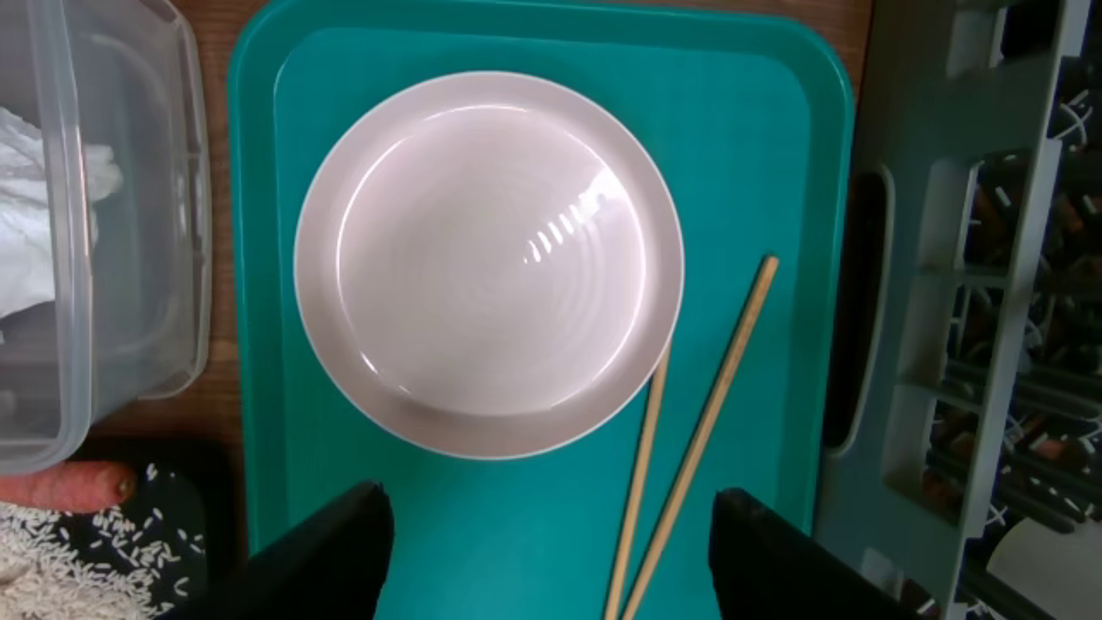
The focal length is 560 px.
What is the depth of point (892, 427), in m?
0.269
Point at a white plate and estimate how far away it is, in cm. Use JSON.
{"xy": [491, 257], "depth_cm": 28.3}
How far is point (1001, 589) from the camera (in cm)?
27.4
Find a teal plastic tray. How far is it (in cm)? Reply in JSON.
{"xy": [725, 86], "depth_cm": 28.8}
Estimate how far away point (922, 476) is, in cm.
25.7
